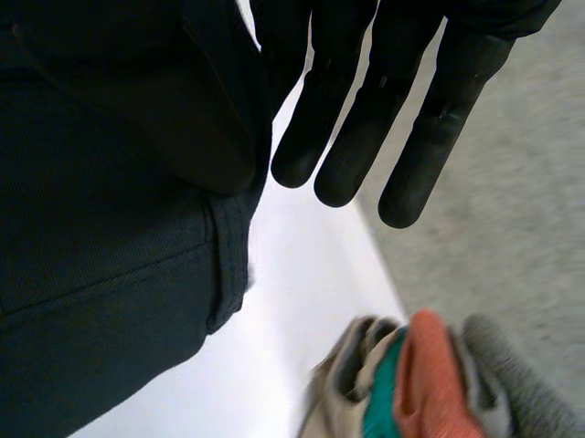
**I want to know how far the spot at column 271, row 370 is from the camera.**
295 mm, roughly.

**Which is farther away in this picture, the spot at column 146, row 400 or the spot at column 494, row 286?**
The spot at column 494, row 286.

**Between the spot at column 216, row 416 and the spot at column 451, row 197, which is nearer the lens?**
It's the spot at column 216, row 416.

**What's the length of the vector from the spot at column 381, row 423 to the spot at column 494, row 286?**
449 mm

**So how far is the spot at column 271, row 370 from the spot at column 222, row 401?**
I get 61 mm.

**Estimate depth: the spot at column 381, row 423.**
That's 268 mm.

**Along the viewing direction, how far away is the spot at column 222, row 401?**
Its depth is about 242 mm.

